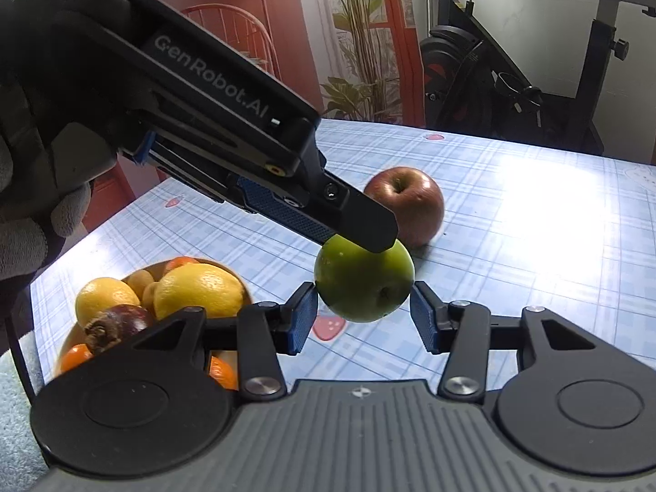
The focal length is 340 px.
### Estimate the green apple located at (362, 285)'s real width, not how big it looks in the image. I need it in centimetres. No need to be exact. Use a full sentence.
For the green apple located at (362, 285), the width is 4 centimetres.

### I'm trying to figure out if the green apple located at (362, 285) or the red apple located at (405, 190) is closer to the camera. Which? Use a full sentence.
Depth-wise, of the green apple located at (362, 285) and the red apple located at (405, 190), the nearer is the green apple.

